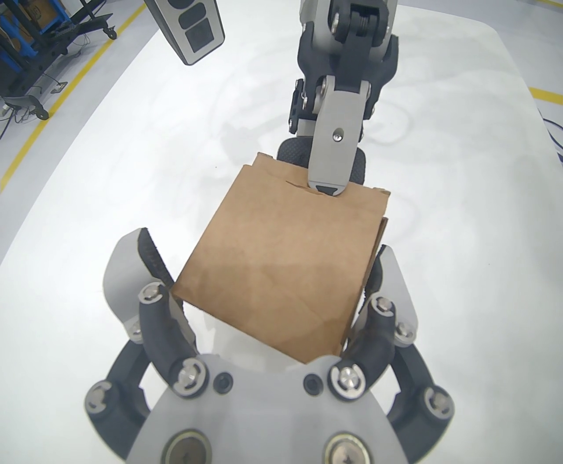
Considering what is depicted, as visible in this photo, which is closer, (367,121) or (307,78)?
(307,78)

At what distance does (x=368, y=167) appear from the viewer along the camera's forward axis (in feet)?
0.69

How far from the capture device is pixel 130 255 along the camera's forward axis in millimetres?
85

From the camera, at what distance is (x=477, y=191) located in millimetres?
194

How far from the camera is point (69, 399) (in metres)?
0.15

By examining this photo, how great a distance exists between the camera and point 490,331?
150 millimetres

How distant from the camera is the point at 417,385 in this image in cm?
6.6

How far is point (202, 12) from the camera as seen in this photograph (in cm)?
10.6

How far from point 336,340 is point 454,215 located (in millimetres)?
185

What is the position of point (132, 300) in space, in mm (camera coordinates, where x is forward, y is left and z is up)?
(77, 51, -24)

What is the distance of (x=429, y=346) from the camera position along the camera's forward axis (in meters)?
0.15

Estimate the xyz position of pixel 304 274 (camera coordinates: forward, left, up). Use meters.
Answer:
(0.096, -0.016, -0.018)

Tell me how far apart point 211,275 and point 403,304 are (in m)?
0.08

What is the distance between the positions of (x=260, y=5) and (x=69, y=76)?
2135 millimetres

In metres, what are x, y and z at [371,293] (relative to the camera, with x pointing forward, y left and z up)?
(0.093, -0.046, -0.026)

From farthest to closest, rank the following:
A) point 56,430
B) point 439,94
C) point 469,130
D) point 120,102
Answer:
point 120,102, point 439,94, point 469,130, point 56,430

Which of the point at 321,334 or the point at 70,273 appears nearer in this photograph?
the point at 321,334

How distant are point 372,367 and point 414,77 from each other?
0.35 m

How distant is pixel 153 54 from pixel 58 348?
415 millimetres

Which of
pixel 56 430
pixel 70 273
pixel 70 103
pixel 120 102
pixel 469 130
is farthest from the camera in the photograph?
pixel 70 103

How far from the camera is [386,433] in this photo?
48 millimetres

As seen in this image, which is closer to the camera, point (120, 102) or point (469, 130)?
point (469, 130)

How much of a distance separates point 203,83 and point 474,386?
1.379 ft
